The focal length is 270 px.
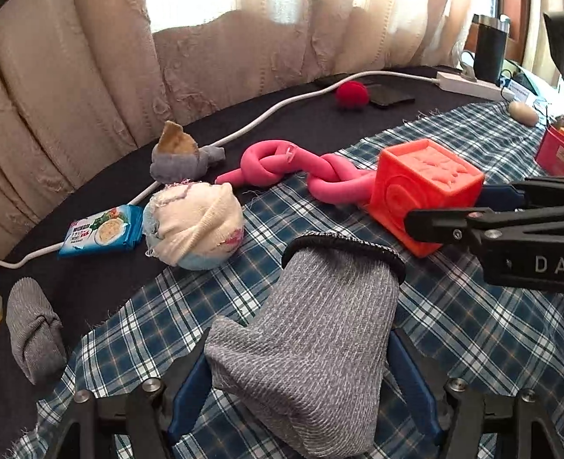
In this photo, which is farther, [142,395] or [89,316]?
[89,316]

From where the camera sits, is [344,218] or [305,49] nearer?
[344,218]

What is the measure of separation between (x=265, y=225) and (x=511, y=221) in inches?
6.18

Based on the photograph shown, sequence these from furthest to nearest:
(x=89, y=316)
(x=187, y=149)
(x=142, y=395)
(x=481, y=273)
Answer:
1. (x=187, y=149)
2. (x=89, y=316)
3. (x=481, y=273)
4. (x=142, y=395)

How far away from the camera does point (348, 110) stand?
31.9cm

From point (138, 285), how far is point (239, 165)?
146 mm

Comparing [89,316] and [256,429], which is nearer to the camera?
[256,429]

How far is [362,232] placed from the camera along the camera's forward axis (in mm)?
176

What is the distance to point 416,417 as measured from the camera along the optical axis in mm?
64

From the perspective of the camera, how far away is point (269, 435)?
100 millimetres

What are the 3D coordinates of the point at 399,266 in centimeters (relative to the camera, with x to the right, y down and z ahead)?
(5.4, 1.6, 11.3)

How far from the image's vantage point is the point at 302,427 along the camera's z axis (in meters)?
0.073

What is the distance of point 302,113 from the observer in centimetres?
32.3

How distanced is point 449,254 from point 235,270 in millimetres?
145

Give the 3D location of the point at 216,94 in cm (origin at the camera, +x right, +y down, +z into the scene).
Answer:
(-10.3, -21.0, 36.6)

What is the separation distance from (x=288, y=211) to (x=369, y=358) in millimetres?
131

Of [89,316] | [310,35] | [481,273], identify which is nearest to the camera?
[481,273]

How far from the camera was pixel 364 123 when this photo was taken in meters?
0.290

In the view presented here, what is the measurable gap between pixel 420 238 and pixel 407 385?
0.079m

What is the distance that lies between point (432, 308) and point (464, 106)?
1.268ft

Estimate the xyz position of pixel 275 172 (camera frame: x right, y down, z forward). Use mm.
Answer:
(-5, -47, 213)

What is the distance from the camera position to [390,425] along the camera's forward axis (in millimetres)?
93

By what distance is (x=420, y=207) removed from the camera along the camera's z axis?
0.136m
